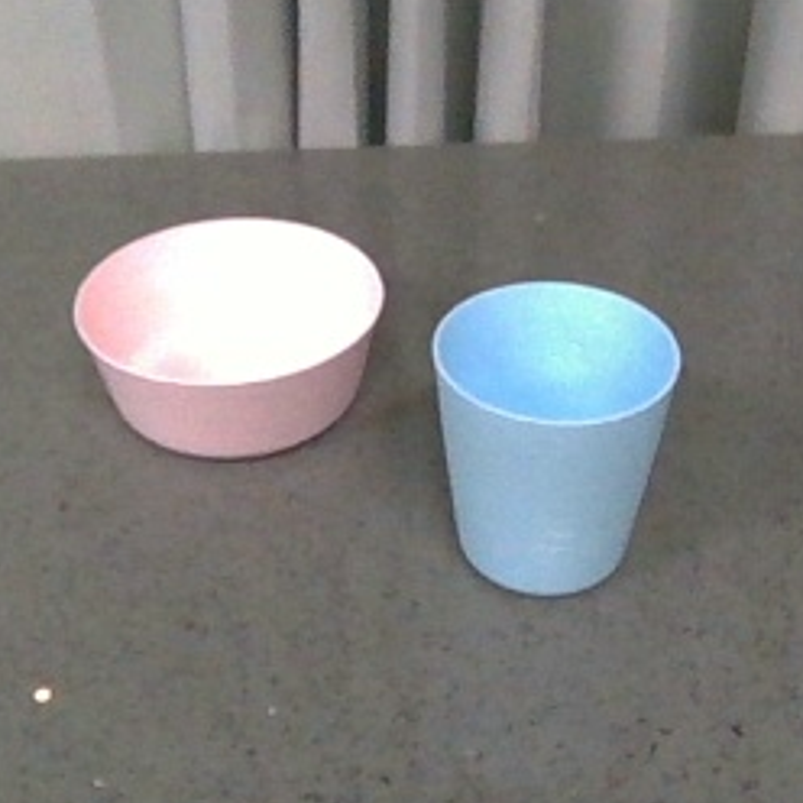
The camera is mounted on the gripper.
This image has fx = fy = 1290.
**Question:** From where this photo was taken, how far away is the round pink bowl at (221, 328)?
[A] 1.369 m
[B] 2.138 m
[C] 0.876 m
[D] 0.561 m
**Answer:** D

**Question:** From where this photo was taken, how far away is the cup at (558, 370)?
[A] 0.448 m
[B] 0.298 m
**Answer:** A

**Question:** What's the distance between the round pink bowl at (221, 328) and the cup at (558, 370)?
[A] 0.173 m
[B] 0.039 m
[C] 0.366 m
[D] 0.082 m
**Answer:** A

